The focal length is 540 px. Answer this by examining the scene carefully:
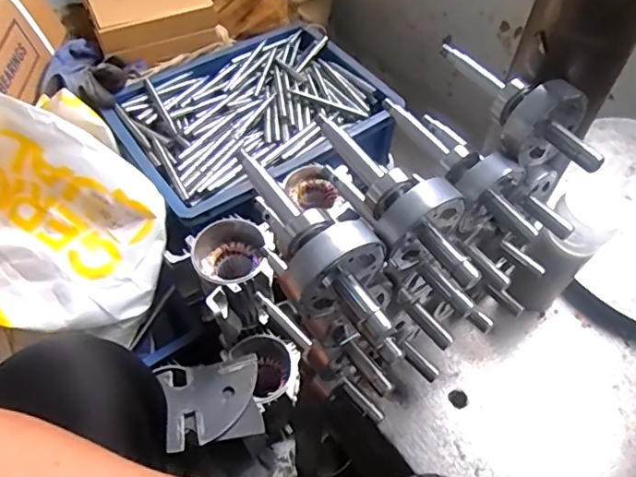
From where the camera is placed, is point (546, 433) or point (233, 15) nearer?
point (546, 433)

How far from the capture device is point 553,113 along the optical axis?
0.298 meters

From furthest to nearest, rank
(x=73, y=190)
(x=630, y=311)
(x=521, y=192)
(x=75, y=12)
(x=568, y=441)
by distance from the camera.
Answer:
(x=75, y=12)
(x=73, y=190)
(x=630, y=311)
(x=568, y=441)
(x=521, y=192)

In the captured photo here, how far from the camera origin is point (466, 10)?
43.91 inches

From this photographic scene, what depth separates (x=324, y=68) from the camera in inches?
36.31

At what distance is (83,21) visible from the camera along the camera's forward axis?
103.6 centimetres

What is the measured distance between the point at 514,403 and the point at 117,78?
28.37 inches

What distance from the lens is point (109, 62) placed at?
84.7 cm

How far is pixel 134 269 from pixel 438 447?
0.460 m

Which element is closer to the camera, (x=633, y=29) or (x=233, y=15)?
(x=633, y=29)

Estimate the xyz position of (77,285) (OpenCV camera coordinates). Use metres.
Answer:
(-0.297, 0.057, 0.687)

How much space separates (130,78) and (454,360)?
699mm

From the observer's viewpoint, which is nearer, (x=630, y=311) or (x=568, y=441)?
(x=568, y=441)

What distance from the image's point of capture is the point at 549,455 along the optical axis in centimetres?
39.9

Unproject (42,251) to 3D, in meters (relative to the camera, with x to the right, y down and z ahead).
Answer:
(-0.337, 0.015, 0.683)

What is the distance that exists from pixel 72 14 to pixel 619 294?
3.401 feet

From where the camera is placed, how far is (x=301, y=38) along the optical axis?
951mm

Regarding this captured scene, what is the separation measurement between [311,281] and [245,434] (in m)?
0.504

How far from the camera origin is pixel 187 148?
0.796 m

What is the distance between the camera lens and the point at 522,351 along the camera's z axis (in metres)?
0.447

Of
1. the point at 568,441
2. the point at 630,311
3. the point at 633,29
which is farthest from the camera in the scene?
the point at 630,311

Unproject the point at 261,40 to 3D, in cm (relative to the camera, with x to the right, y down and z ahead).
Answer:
(-9.8, -35.0, 94.3)

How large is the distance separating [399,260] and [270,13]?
994mm
